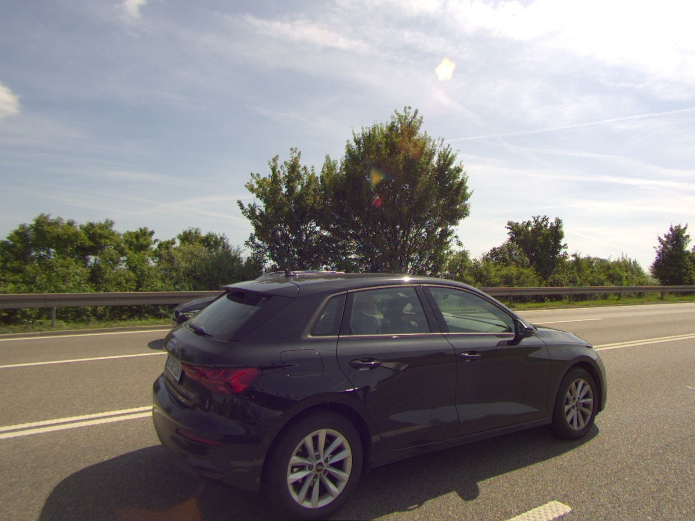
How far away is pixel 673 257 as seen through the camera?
100 ft

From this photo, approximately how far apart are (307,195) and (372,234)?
12.4 ft

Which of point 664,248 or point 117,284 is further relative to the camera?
point 664,248

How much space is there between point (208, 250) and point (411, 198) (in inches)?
340

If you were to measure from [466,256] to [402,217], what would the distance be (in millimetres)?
5125

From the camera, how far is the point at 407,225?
19.4 m

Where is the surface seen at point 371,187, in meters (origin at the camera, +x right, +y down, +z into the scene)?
(1.12, -3.34, 20.37)

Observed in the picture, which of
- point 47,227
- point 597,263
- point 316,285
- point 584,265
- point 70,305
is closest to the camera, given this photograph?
point 316,285

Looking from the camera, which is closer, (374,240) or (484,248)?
(374,240)

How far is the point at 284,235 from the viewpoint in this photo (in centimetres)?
1584

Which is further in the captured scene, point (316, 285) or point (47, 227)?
point (47, 227)

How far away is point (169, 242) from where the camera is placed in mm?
15191

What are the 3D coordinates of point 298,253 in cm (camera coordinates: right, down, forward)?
(-191, -25, 1638)

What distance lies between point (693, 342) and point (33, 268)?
1622 centimetres

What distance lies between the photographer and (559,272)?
77.1ft

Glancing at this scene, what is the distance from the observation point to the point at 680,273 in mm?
29988

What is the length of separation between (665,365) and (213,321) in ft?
23.2

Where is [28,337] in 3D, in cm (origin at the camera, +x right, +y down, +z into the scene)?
(-651, 151, 857)

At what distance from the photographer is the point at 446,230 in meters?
20.3

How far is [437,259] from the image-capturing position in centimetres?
1996

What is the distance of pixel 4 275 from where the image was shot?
458 inches

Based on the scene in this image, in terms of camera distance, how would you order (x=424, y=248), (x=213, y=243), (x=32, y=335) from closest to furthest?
(x=32, y=335)
(x=213, y=243)
(x=424, y=248)

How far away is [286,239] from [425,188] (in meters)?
6.73
